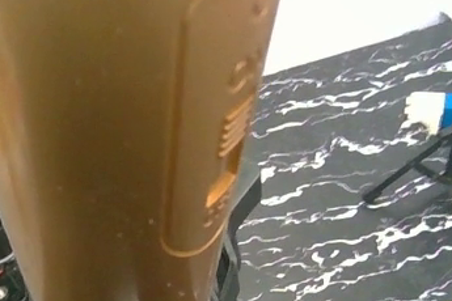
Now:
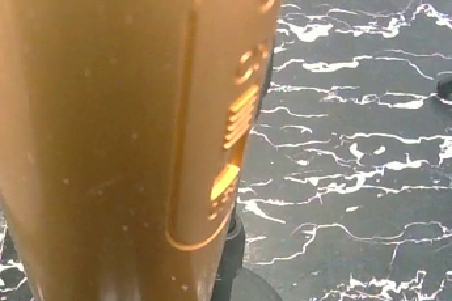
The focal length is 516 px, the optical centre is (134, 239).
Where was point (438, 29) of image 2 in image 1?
[351, 154]
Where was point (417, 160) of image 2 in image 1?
[363, 254]
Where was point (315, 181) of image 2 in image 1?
[293, 287]
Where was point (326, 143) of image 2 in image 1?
[294, 257]
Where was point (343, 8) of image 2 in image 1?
[279, 152]
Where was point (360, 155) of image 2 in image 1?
[321, 260]
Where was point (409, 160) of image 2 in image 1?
[357, 256]
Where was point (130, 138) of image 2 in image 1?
moved
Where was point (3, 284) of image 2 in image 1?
out of view
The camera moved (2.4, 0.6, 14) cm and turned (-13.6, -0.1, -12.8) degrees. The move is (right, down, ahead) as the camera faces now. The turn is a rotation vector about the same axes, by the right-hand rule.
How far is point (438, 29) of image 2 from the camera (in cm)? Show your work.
In image 1: (351, 154)
Lens distortion: too large to triangulate
Depth ≈ 51.3 cm
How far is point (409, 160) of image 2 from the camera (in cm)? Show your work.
In image 1: (357, 256)
Lens distortion: small
With the camera's turn undone = (357, 256) rotated by (13.6, 0.1, 12.8) degrees = (364, 183)
Shift in x = 364 − 409 = -45 px
Pixels from centre = 364 − 134 = 230 px
Depth = (focal length × move right − pixels from centre × move ahead) / shift = (516 × 2.4 − 230 × 14) / (-45) = (1238.4 − 3220) / (-45) = -1981.6 / (-45) = 44.0 cm
